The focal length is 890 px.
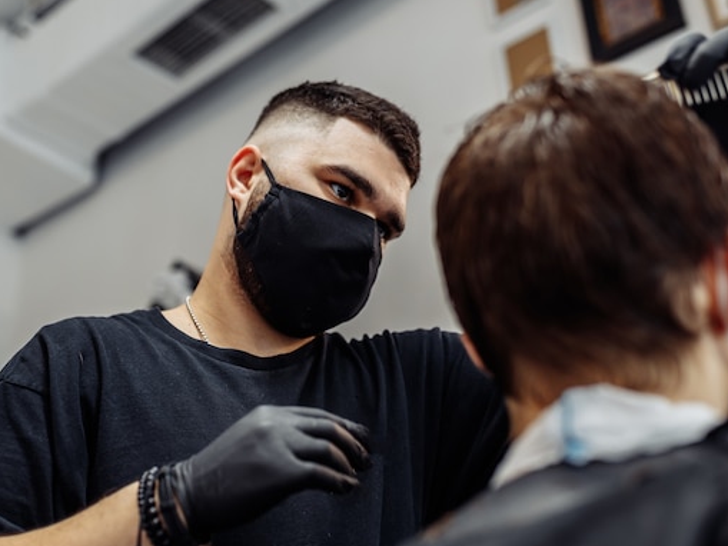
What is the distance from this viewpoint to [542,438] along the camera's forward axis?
87 cm

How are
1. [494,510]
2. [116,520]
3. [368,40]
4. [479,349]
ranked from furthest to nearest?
[368,40], [116,520], [479,349], [494,510]

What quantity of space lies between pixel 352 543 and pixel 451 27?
6.15 feet

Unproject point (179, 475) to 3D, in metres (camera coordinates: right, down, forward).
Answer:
(-0.26, 0.29, 1.28)

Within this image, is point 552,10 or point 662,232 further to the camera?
point 552,10

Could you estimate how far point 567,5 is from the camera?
2.65m

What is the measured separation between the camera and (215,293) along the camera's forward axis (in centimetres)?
188

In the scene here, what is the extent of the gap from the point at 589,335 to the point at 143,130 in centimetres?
327

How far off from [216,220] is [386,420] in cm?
173

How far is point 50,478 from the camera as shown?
152 centimetres

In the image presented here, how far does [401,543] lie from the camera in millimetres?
1649

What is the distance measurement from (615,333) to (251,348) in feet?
3.41

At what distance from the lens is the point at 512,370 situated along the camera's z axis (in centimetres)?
98

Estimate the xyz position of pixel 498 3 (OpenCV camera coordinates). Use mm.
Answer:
(418, -838, 2766)

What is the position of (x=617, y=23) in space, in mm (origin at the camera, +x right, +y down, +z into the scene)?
(715, -705, 2501)

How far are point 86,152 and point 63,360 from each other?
2458 mm

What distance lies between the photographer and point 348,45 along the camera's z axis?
3.22 meters

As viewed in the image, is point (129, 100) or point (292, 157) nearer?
point (292, 157)

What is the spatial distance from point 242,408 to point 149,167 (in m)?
2.30

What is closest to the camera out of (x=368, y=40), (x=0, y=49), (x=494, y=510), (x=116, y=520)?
(x=494, y=510)

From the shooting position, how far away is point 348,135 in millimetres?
1894

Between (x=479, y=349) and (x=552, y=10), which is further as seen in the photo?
(x=552, y=10)

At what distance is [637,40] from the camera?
2.43 metres
